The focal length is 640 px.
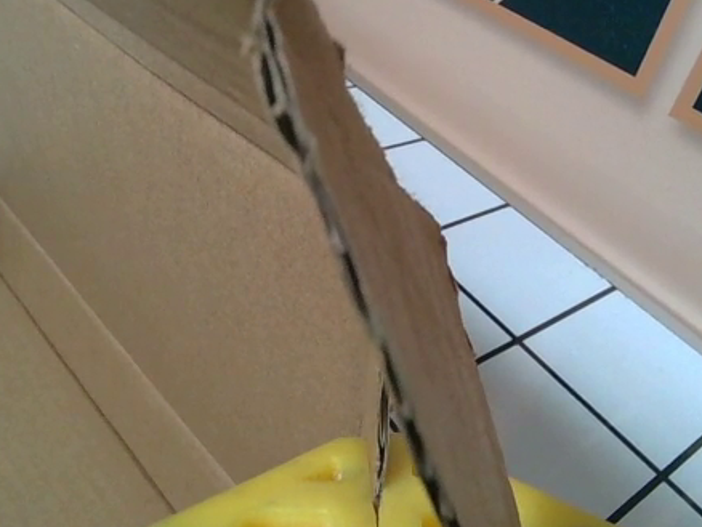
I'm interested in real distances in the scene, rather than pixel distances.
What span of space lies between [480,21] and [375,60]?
14.0 centimetres

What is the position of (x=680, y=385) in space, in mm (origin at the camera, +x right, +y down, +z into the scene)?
(188, 69, 358)

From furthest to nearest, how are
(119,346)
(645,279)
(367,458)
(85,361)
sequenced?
(645,279) > (85,361) > (119,346) > (367,458)

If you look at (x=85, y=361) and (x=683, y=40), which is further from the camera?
(x=683, y=40)

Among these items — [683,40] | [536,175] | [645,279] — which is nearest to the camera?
[683,40]

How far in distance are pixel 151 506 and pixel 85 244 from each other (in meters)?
0.110

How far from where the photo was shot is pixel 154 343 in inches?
8.16

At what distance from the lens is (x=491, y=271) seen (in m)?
0.409

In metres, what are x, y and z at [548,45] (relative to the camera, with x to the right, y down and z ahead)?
(0.144, -0.159, 0.451)

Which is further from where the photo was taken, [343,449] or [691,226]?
[691,226]

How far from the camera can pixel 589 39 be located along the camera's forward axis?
0.424 m

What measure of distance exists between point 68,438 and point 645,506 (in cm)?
26.2

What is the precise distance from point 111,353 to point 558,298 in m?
0.269

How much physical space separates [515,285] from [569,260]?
5.7 cm

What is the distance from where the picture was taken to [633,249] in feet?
1.428

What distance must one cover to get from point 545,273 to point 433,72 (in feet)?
0.751

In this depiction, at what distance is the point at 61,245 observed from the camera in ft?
0.804

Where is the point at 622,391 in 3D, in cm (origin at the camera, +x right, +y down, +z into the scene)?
(15.0, 7.1, 34.7)

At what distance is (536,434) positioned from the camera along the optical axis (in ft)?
1.040

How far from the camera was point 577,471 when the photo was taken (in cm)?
30.5

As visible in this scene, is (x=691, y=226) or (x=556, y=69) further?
(x=556, y=69)

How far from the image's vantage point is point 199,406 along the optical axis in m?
0.198

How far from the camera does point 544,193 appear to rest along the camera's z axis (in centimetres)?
48.5
